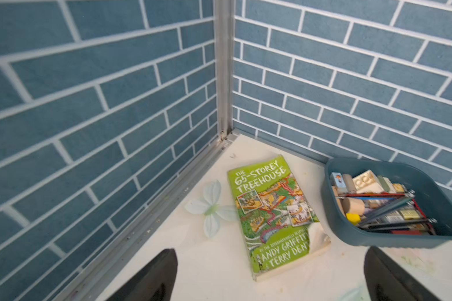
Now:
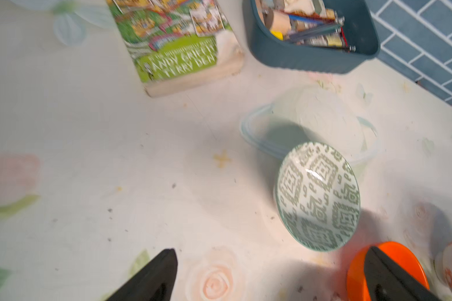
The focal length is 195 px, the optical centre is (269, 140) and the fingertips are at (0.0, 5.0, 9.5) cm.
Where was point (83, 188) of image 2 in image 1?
out of view
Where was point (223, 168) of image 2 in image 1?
out of view
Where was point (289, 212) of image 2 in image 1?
out of view
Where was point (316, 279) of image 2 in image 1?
out of view
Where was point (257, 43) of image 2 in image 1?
[338, 227]
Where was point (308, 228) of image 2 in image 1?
out of view
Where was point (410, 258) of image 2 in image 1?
out of view
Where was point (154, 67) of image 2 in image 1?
[263, 257]
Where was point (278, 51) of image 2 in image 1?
[357, 235]
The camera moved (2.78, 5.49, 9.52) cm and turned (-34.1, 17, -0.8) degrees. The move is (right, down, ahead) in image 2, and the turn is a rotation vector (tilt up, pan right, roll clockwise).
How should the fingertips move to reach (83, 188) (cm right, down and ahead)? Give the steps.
In image 1: out of view, so can't triangulate
Depth: about 19.3 cm
Right of the camera: about -18.5 cm
Down from the camera: about 4.4 cm
Offset = (right, down, depth) - fingertips = (-18.5, 4.4, 19.3) - (0.0, 5.0, 9.5) = (-18.5, -0.6, 9.8) cm
Would closing now pinch that exact spot? no
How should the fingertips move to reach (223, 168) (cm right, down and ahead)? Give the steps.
In image 1: out of view, so can't triangulate
Depth: about 25.0 cm
Right of the camera: about -5.9 cm
Down from the camera: about 3.4 cm
Offset = (right, down, depth) - fingertips = (-5.9, 3.4, 25.0) - (0.0, 5.0, 9.5) = (-5.9, -1.6, 15.5) cm
Would closing now pinch that exact spot? no
